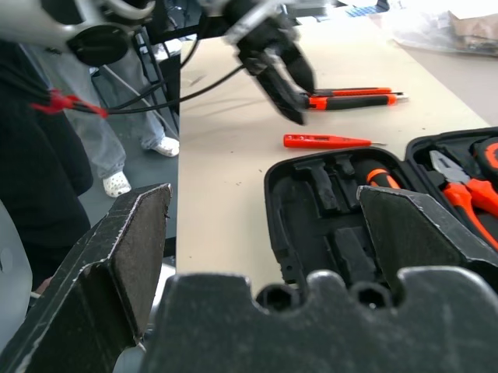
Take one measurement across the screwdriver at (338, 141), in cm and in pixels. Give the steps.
Real size: about 11.8 cm
Opposite edges: (283, 140), (384, 143)
Apparent size = sqrt((384 - 283)^2 + (143 - 140)^2) = 101 px
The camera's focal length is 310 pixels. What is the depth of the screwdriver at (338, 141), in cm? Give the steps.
Depth = focal length * real size / apparent size = 310 * 11.8 / 101 = 36.2 cm
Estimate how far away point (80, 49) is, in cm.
29.6
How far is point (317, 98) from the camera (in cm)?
41.5
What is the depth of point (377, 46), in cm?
53.6
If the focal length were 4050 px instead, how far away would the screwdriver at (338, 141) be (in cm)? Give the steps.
Depth = focal length * real size / apparent size = 4050 * 11.8 / 101 = 473.2 cm
